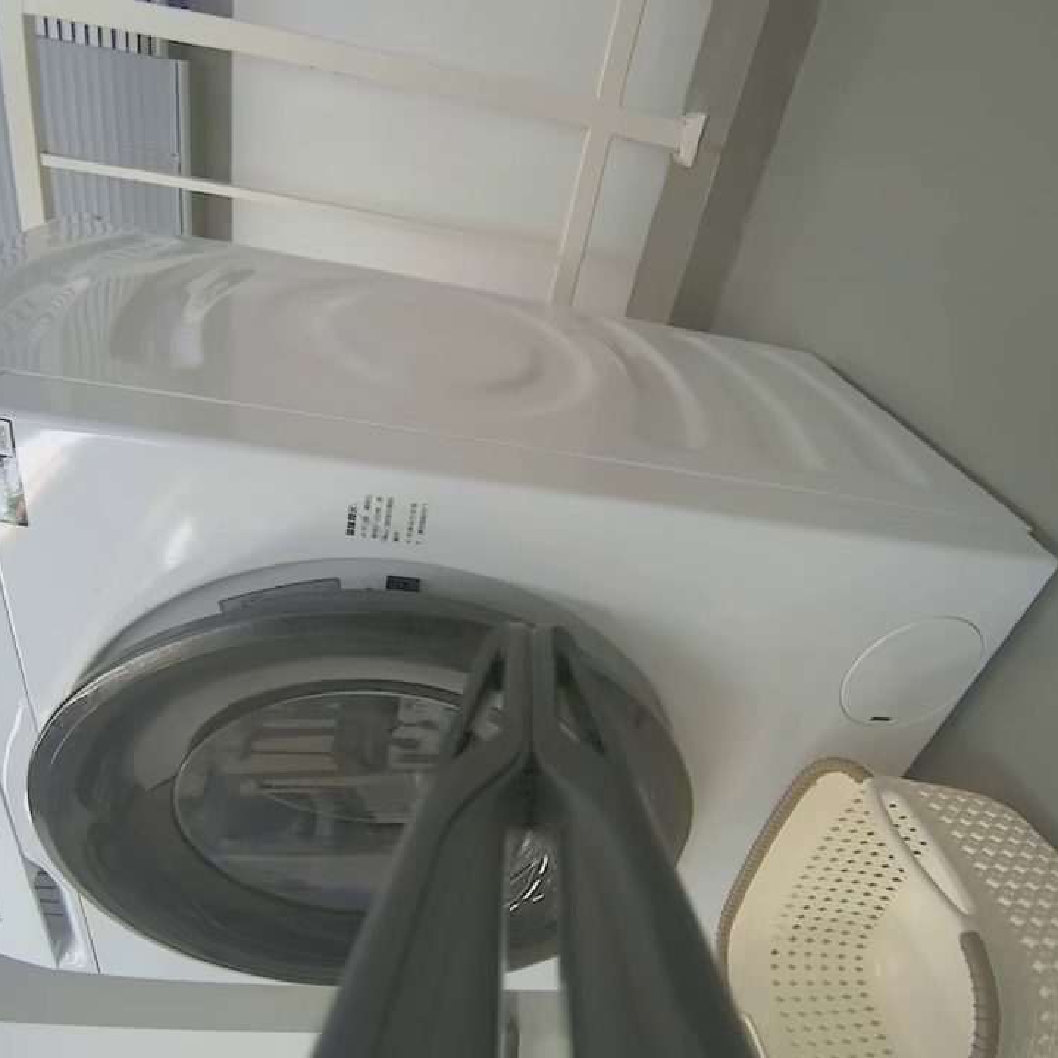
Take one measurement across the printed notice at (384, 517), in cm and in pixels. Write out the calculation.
Physical span ≈ 4.6 cm
Edge pixels: (345, 512), (428, 524)
Apparent span = √((428 - 345)² + (524 - 512)²) = 84 px
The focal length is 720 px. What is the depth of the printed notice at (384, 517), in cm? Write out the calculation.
Distance from the camera = focal length × physical span / apparent span = 720 × 4.6 / 84 = 39.4 cm
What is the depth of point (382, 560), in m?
0.418
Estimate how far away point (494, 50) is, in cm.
95.2
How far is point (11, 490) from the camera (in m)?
0.379
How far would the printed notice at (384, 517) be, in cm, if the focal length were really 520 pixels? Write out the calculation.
Distance from the camera = focal length × physical span / apparent span = 520 × 4.6 / 84 = 28.5 cm
